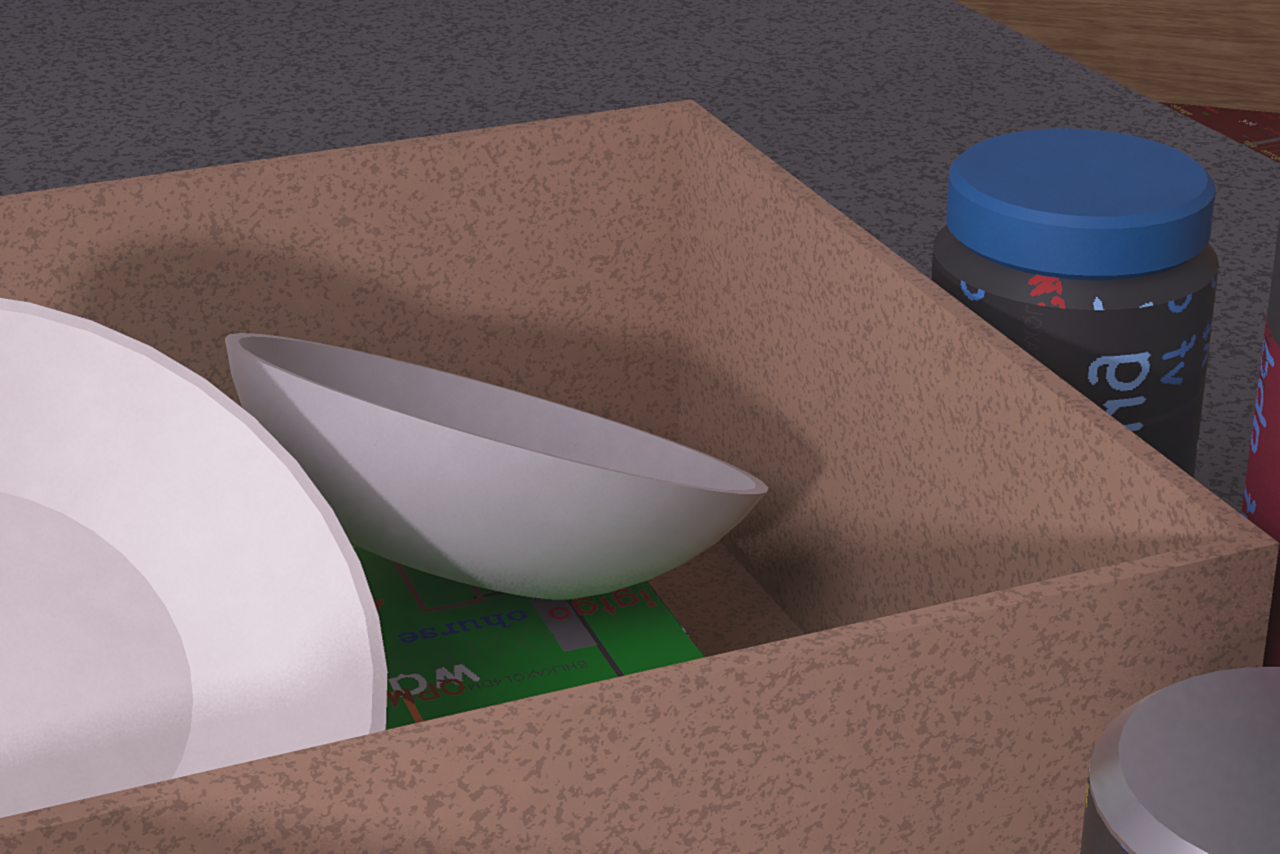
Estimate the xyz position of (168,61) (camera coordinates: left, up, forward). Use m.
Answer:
(0.205, 0.159, 1.055)

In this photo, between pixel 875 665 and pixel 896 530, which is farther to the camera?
pixel 896 530

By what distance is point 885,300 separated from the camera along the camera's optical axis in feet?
1.812

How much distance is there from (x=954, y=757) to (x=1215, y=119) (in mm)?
3383

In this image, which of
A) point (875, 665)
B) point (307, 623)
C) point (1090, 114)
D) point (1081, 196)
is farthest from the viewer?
point (1090, 114)

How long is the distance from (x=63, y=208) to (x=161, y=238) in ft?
0.084

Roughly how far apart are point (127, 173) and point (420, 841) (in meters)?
0.593

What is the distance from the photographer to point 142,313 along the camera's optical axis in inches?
23.93

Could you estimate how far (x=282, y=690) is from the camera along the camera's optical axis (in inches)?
18.66

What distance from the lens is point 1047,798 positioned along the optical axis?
0.439m

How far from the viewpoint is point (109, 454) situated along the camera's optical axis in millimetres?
489

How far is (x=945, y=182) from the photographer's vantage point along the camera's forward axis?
925 mm

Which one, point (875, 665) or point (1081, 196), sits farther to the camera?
point (1081, 196)

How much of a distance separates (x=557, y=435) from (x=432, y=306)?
0.167 ft

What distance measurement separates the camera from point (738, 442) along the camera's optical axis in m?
0.648

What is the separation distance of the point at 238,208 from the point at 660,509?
15.4 cm

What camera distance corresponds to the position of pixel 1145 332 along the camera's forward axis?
535 mm

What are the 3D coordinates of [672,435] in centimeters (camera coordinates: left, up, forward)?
(-0.9, -0.2, 68.6)

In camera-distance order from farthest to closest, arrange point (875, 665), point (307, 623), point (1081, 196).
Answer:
point (1081, 196), point (307, 623), point (875, 665)

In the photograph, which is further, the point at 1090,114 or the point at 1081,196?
the point at 1090,114

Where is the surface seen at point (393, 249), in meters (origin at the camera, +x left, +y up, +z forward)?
(0.064, 0.046, 0.628)

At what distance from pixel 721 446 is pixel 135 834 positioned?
12.38 inches

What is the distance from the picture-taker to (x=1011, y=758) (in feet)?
1.416
